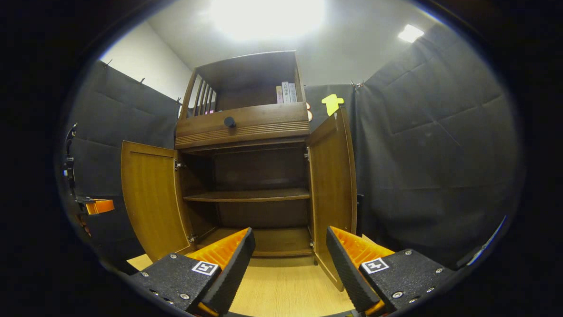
1. Tell me the distance from the camera to the round dark knob at x=229, y=121. [mm]
502
2. distance from camera to the spot at x=335, y=80 (mm)?
1339
3. Tell me the distance from the camera to the spot at x=351, y=160. [mm]
248
4. How far away from the viewer does the spot at x=359, y=183 sit (mm)?
1114
5. Next, the distance between the spot at x=216, y=211 and the round dark knob at x=229, y=121. [mm]
652
6. the depth at the spot at x=232, y=177 (mm)?
896
7. I'd like the distance from the camera to the spot at x=216, y=211. [mm]
834
